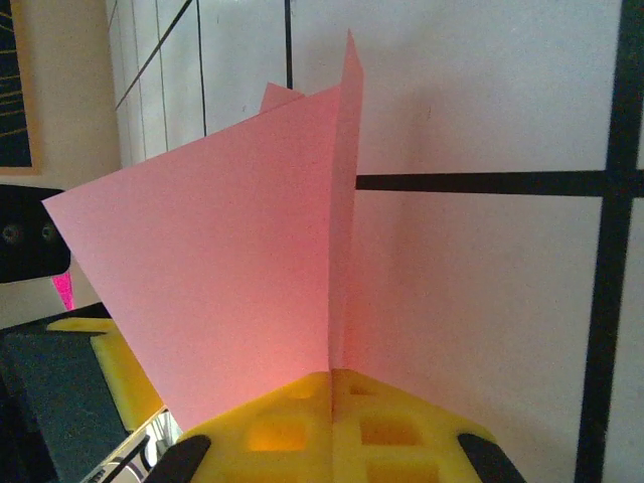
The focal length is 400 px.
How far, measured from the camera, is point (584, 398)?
0.212ft

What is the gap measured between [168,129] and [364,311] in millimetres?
244

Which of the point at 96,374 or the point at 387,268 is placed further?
the point at 96,374

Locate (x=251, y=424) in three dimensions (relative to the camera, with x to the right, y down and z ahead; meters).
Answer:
(-0.012, 0.031, 0.069)

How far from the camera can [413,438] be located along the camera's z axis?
0.224 ft

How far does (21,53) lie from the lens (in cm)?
52.9

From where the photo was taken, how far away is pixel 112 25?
491 millimetres

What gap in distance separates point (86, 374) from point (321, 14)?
0.136 metres

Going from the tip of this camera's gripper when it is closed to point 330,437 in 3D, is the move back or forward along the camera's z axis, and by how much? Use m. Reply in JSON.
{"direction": "back", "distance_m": 0.031}

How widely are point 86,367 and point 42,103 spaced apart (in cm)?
57.3

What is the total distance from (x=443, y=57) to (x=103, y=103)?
63.4 cm

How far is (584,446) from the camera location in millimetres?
65

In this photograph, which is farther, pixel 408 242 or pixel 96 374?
pixel 96 374

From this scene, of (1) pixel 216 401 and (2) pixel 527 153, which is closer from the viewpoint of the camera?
(2) pixel 527 153

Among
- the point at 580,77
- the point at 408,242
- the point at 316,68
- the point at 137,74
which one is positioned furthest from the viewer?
the point at 137,74

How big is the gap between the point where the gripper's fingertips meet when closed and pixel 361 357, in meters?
0.026

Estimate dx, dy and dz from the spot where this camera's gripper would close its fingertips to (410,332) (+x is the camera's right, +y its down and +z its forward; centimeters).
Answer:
(2.0, -1.3, 0.5)

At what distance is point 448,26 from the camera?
79 mm

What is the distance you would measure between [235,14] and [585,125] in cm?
15.4

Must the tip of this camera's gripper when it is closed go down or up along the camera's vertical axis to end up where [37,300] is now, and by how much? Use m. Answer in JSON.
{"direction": "down", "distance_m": 0.046}

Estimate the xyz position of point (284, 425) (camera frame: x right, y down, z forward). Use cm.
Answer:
(-0.7, 3.2, 7.1)

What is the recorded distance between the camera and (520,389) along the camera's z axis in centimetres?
7.4

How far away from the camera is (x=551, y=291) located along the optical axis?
0.221 ft

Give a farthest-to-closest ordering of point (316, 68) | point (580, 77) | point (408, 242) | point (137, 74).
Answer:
1. point (137, 74)
2. point (316, 68)
3. point (408, 242)
4. point (580, 77)

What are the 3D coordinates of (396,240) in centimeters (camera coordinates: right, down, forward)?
(1.9, -0.1, 9.9)

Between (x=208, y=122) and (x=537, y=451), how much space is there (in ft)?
0.660

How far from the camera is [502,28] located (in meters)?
0.069
